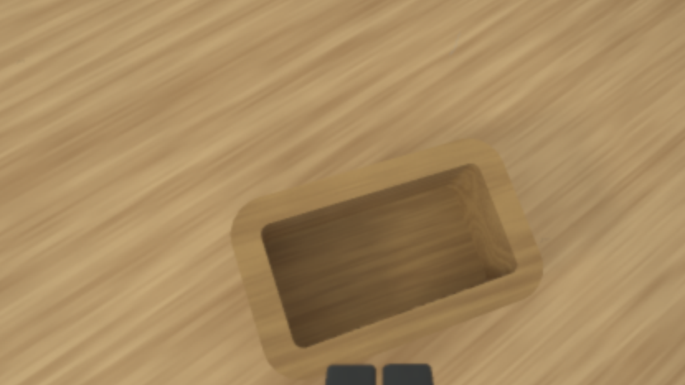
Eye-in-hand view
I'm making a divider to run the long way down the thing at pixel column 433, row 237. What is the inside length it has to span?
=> 6.9 centimetres
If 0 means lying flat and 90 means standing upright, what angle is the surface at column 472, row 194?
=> 90°
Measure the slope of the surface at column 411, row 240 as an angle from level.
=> 0°
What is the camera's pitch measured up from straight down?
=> 16°
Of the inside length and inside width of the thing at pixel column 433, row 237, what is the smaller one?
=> 3.5 centimetres
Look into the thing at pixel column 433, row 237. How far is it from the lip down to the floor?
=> 2.7 centimetres
